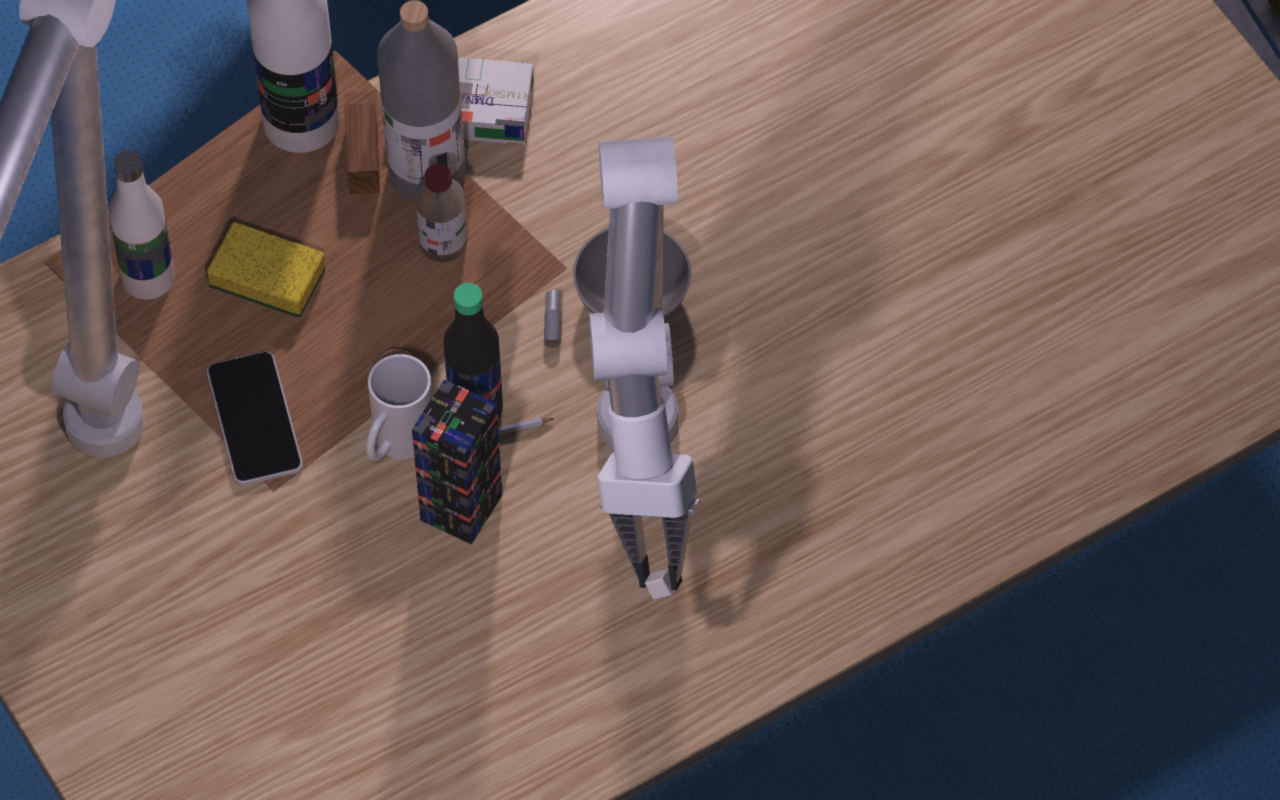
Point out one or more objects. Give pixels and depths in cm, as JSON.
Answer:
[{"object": "mug", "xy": [396, 405], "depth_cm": 513.7}, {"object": "sponge", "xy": [266, 269], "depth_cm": 519.8}]

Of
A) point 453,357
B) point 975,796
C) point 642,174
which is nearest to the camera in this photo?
point 642,174

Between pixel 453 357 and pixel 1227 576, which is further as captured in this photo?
pixel 1227 576

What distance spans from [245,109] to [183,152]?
0.105 m

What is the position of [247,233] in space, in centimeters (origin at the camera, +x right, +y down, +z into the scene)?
(-43.9, -18.6, 522.3)

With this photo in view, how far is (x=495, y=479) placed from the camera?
198.22 inches

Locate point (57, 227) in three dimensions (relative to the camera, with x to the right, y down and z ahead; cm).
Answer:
(-77.0, -22.8, 617.7)

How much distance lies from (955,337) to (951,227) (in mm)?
145

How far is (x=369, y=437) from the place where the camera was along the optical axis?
502.9cm

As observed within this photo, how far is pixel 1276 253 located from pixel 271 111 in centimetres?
114.0

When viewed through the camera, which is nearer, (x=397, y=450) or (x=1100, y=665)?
(x=397, y=450)

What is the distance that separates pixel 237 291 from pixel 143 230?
6.16 inches

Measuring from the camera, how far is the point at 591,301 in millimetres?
5194

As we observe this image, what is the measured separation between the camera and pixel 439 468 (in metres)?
4.945

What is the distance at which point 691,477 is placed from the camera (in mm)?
4762

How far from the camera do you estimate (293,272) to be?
519.6 cm

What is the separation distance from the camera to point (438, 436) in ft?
16.067

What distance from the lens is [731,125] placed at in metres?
5.334
